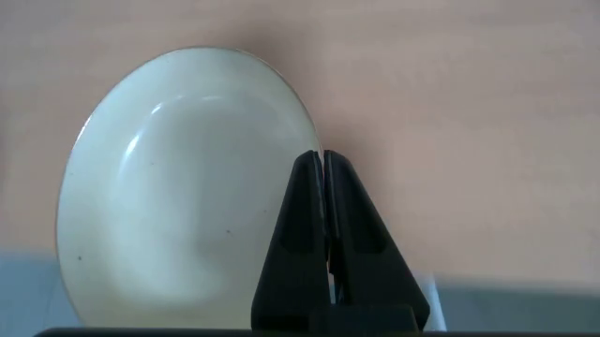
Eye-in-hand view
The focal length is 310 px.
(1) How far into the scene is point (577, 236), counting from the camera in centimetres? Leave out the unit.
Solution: 14.5
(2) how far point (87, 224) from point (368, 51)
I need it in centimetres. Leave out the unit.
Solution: 18.5
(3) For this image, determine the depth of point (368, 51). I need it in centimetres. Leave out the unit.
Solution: 19.8
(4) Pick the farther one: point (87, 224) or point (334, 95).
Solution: point (334, 95)
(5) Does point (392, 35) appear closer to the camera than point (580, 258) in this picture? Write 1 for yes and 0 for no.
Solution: 0
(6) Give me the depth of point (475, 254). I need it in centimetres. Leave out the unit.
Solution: 14.9
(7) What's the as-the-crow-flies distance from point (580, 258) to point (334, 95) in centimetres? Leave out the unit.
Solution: 14.7
